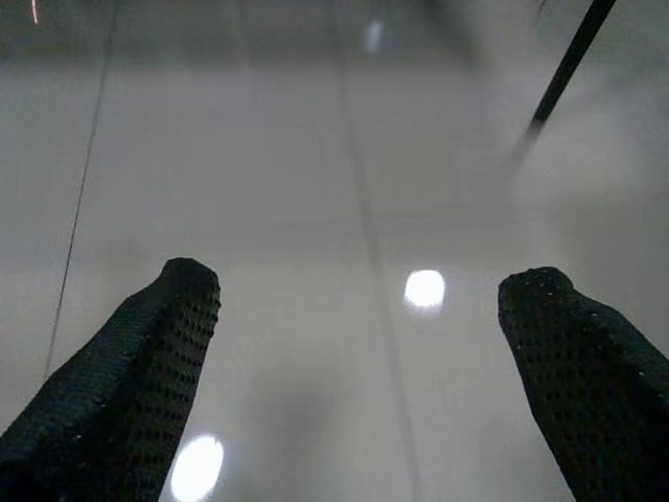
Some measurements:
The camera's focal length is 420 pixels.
distance from camera to the spot at (87, 111) - 942 mm
the spot at (75, 207) depth from viewpoint - 835 mm
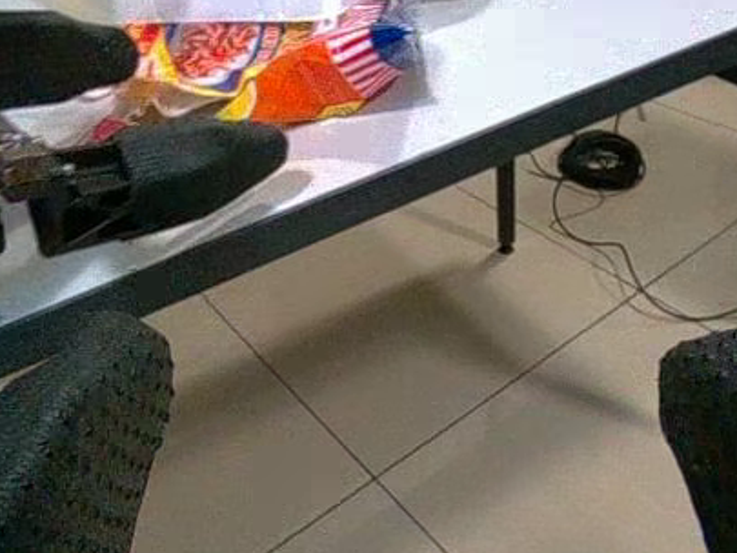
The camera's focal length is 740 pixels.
distance from camera to the spot at (503, 493) - 917 mm
the spot at (184, 219) depth from viewpoint - 200 mm
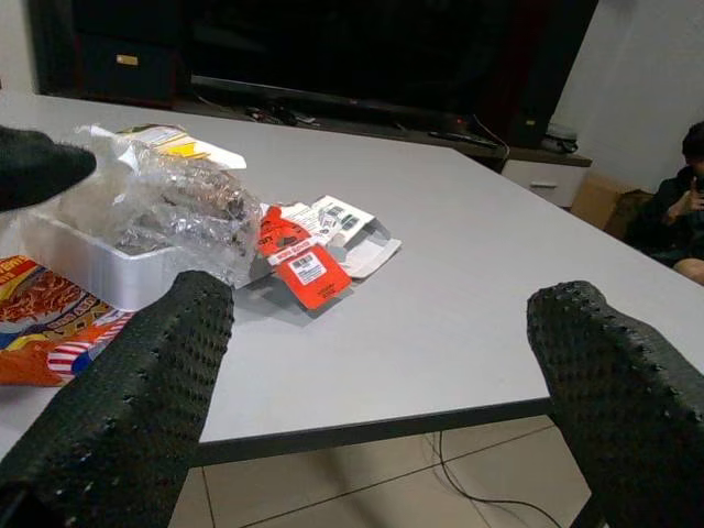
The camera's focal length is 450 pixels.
distance from camera to the spot at (240, 204) - 246 mm
the spot at (417, 363) depth from viewpoint - 291 mm
